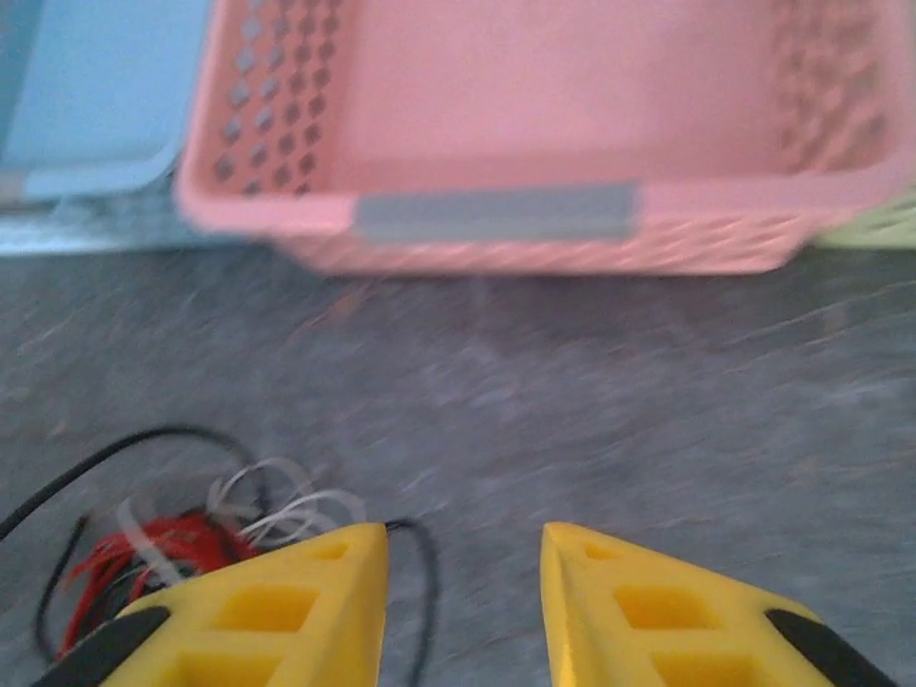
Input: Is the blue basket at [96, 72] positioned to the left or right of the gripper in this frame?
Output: Left.
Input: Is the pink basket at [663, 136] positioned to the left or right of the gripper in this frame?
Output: Right.
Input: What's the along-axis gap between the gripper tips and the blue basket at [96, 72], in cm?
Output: Approx. 28.8cm.
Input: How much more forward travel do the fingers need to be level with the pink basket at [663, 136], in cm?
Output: Approx. 17.6cm.
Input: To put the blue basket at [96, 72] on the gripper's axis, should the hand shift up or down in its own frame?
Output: Up.
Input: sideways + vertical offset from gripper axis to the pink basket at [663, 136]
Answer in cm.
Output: 8.2cm right, then 4.7cm up.
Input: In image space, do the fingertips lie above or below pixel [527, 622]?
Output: Above.
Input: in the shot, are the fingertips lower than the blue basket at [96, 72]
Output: Yes.
